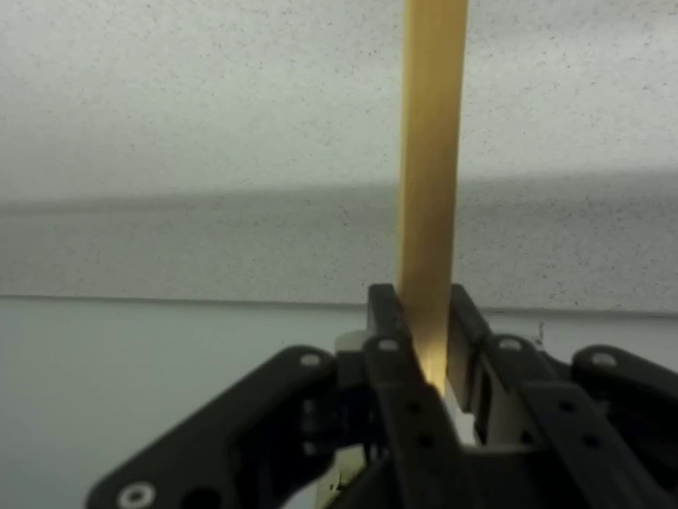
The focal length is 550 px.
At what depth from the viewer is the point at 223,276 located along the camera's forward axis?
561mm

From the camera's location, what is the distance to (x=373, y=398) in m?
0.107

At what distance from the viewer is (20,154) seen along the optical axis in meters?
0.529

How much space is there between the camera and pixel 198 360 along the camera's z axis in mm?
549

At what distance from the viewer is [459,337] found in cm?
14.4

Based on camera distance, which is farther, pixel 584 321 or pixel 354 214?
pixel 354 214

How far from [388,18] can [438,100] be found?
214mm

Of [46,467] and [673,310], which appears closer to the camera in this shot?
[673,310]

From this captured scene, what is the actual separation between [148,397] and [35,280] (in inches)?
8.71

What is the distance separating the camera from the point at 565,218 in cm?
47.0

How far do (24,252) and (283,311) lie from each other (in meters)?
0.361

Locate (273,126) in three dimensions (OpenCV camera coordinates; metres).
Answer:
(-0.052, -0.101, 0.434)

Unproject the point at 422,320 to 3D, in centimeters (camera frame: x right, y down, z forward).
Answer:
(2.3, 1.8, 15.3)

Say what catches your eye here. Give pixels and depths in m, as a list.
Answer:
- handle (432, 128): 0.135 m

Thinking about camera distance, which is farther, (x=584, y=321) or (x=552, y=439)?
(x=584, y=321)

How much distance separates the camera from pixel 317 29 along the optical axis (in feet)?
1.096

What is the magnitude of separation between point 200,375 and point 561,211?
14.36 inches

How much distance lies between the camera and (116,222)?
0.624 metres
